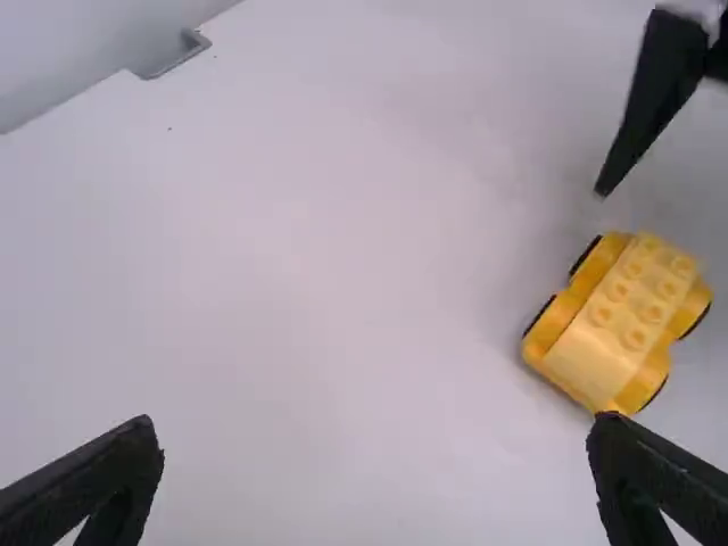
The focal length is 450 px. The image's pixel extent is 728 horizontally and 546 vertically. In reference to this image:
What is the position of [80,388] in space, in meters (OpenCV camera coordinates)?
(-0.148, 0.056, 0.222)

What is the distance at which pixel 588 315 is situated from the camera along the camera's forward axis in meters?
0.195

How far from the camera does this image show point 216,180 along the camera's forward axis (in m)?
0.291

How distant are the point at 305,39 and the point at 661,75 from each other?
281 millimetres

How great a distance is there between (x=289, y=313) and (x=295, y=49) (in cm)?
24.0

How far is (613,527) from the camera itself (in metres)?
0.086

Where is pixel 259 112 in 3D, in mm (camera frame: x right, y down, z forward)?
(-83, -121, 324)

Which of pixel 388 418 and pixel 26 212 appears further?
pixel 26 212

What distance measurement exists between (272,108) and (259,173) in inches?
2.51

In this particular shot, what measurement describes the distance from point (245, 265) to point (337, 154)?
10.1 cm

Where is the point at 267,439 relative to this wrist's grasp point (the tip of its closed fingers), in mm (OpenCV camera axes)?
(-50, 42, 114)

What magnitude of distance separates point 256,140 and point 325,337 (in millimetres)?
158

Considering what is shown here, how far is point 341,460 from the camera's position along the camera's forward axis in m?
0.204

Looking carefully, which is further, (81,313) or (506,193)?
(506,193)

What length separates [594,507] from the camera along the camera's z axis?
0.631 ft

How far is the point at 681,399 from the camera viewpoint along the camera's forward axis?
0.215m

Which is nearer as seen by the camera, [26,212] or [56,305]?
[56,305]

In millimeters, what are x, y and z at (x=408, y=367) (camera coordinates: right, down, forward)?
(18, 46, 225)

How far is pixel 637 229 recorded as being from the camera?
267 millimetres

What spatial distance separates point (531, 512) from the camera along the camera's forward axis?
0.629 feet

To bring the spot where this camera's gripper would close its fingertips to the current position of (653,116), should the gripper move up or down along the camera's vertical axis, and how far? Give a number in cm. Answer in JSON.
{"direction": "up", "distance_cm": 10.4}

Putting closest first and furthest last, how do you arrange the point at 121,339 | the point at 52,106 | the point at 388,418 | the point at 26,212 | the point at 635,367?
the point at 635,367 < the point at 388,418 < the point at 121,339 < the point at 26,212 < the point at 52,106

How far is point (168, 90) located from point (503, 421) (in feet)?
1.085

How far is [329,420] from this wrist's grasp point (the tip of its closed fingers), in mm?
125

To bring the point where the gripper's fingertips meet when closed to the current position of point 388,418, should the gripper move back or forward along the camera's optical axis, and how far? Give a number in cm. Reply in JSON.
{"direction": "forward", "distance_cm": 11.8}

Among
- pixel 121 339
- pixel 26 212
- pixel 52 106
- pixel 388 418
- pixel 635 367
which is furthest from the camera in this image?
pixel 52 106

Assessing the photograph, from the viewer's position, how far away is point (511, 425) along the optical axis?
0.690 feet
